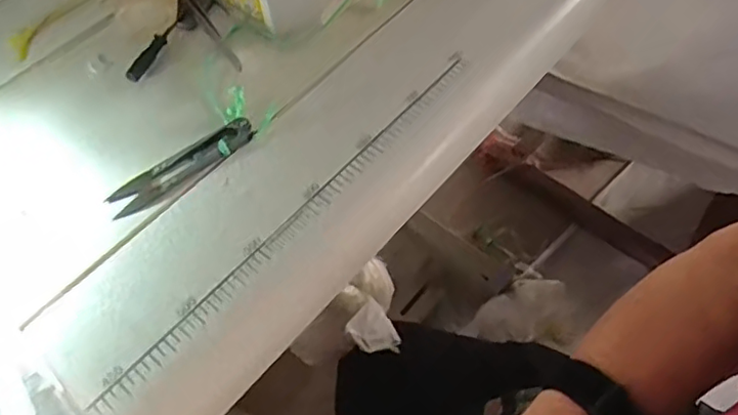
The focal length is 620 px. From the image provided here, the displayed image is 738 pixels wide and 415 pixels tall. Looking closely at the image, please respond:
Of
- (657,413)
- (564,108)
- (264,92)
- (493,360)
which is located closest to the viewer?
(657,413)

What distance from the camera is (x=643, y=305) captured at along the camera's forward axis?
1.025 ft

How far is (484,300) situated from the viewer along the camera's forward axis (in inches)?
37.28

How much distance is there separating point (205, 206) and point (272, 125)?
0.068m

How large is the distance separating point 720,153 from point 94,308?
51.7 cm

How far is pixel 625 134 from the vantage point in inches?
24.08

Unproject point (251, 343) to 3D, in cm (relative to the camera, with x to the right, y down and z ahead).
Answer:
(-6.5, 7.6, 34.7)

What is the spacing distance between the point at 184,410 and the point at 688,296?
265mm

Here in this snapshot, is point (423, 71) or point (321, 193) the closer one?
point (321, 193)

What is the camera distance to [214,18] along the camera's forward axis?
0.477 m

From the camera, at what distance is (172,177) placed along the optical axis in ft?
1.291

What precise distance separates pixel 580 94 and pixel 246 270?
1.334 feet

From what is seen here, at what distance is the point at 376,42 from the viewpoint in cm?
45.1

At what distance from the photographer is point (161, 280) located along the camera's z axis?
0.357 m

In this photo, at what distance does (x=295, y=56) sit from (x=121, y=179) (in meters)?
0.146

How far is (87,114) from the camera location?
0.429m

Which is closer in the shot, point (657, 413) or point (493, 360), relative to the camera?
point (657, 413)

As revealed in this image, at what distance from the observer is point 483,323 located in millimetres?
927

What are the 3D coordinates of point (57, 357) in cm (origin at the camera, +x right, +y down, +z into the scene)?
(-16.3, 7.8, 33.2)

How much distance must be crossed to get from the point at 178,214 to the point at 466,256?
0.642 metres

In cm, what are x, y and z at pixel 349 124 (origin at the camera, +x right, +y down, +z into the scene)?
(-1.2, -5.4, 40.5)

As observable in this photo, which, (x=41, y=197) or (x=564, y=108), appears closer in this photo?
(x=41, y=197)

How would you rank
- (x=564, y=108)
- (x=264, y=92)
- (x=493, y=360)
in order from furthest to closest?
(x=564, y=108)
(x=493, y=360)
(x=264, y=92)
